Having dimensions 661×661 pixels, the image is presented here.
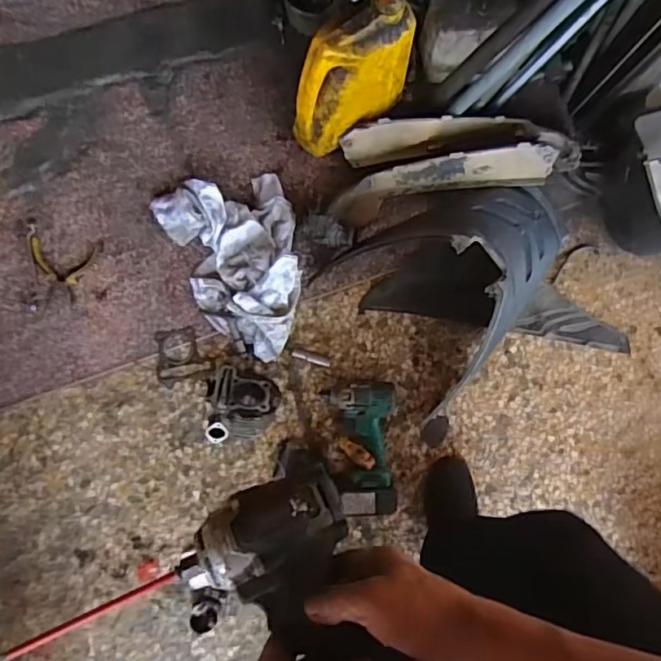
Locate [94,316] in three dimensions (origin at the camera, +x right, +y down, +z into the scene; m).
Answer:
(-0.424, -0.028, 1.107)

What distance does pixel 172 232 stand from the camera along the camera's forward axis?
3.571 feet

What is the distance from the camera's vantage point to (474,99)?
1.010 m

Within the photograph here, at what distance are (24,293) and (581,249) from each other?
3.473 feet

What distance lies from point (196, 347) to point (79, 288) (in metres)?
0.235

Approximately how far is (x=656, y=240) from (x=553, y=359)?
0.296 m

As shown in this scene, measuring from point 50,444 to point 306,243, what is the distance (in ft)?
1.924

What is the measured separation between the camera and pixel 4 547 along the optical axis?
109.1cm

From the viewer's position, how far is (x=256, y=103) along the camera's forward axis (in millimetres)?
1125

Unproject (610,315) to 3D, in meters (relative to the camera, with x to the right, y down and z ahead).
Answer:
(0.574, -0.032, 1.096)

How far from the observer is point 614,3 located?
0.897m

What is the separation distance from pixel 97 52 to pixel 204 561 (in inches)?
40.82

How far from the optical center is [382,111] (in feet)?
3.490

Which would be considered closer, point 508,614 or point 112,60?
point 508,614

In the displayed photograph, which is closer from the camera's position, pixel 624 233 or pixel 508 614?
pixel 508 614

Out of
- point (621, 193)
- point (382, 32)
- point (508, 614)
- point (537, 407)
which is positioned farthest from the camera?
point (537, 407)

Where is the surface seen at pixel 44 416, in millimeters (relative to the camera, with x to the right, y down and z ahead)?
(-503, 151, 1096)

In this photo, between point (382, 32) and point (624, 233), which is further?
point (624, 233)

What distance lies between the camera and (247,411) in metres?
1.001

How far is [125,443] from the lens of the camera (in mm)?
1098

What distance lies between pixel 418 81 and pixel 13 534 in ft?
3.686

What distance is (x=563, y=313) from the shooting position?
109.8 cm

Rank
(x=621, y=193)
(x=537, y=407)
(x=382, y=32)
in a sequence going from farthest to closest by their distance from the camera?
(x=537, y=407) > (x=621, y=193) > (x=382, y=32)
